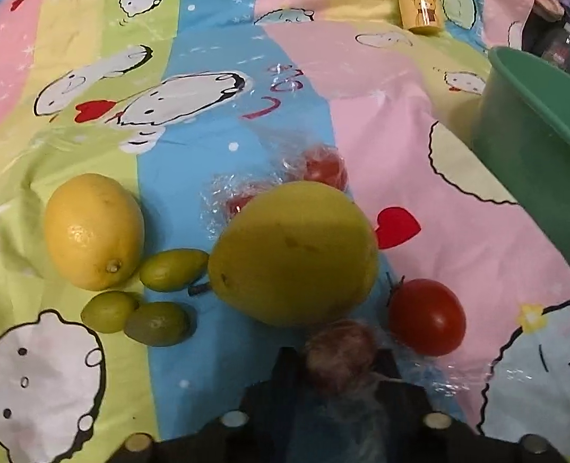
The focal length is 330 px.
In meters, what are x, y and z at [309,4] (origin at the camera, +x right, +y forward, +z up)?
(0.020, 0.442, 0.376)

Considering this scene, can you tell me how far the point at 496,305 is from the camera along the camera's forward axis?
123 millimetres

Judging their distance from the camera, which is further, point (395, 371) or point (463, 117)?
point (463, 117)

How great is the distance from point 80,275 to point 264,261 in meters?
0.09

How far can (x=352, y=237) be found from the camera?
0.331ft

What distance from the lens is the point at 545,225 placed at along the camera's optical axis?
5.09 inches

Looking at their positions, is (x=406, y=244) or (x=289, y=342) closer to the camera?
(x=289, y=342)

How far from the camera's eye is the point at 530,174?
129 mm

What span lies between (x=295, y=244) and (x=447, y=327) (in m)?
0.06

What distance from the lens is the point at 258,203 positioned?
0.365 feet

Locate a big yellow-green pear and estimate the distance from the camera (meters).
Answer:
[294,254], 0.095 meters

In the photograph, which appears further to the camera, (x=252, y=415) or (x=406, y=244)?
(x=406, y=244)

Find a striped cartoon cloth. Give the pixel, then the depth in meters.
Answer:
(233, 89), 0.231 meters

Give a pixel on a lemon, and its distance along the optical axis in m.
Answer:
[94,230], 0.125 m

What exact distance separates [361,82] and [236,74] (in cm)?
10.5

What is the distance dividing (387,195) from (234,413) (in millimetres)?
142

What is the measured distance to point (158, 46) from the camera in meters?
0.36

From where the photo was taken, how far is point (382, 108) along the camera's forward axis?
0.20m

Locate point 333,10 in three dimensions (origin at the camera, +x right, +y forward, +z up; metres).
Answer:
(0.063, 0.462, 0.383)

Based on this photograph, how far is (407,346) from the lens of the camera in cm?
11.3

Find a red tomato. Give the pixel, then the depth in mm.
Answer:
(425, 316), 107 mm
